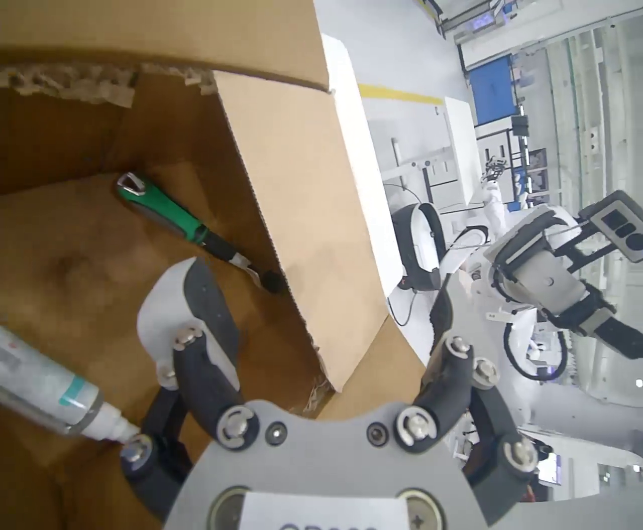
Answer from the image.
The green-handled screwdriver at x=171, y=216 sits 24 centimetres from the camera.
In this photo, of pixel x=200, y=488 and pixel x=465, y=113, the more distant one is pixel x=465, y=113.
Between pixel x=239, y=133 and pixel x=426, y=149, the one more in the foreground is pixel x=239, y=133.
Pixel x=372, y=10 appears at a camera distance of 205 centimetres.
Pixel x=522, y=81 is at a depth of 437 centimetres.
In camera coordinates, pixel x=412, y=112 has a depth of 261 centimetres.
